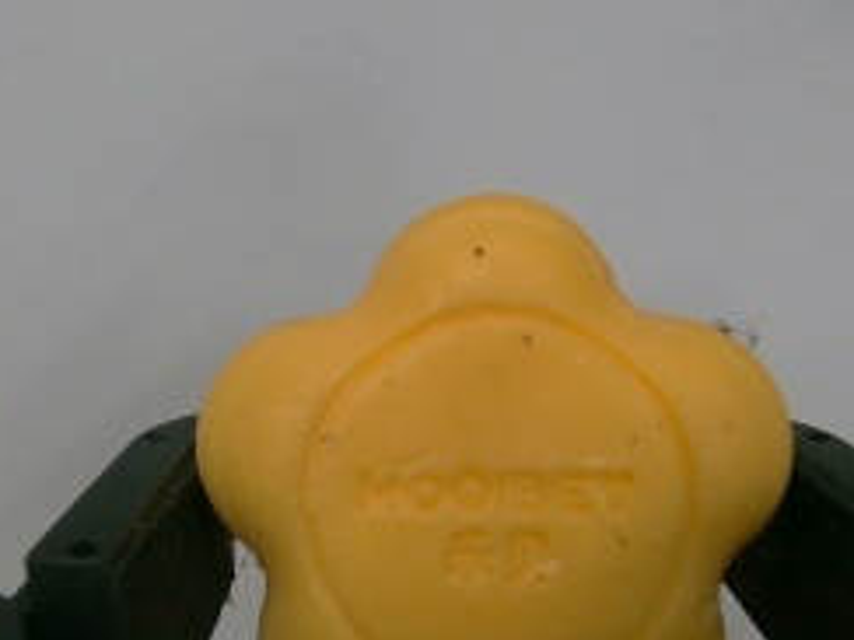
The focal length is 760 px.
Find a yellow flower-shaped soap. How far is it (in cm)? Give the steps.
Location: (495, 445)
Edges: (203, 475), (780, 493)
Size in the image = sqrt((780 - 203)^2 + (493 - 475)^2) = 577 px
Real size: about 5.6 cm
Depth = focal length * real size / size in the image = 760 * 5.6 / 577 = 7.4 cm
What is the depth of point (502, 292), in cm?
7.0
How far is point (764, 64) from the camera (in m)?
0.188
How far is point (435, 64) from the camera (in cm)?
19.4
